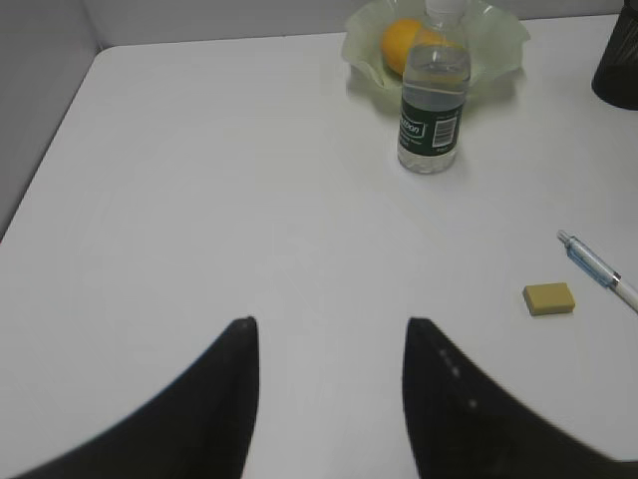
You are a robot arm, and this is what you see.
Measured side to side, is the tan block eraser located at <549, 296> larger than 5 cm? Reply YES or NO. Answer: NO.
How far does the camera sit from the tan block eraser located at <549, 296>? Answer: The depth is 382 mm.
